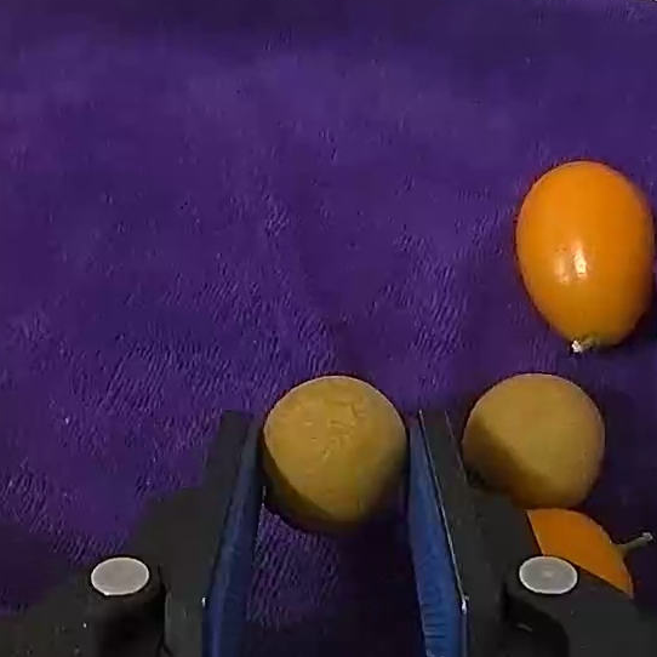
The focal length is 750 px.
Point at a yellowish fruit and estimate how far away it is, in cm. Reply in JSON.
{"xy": [332, 450], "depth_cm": 10.9}
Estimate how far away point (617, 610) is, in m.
0.072
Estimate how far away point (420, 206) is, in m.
0.188
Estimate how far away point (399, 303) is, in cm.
16.7
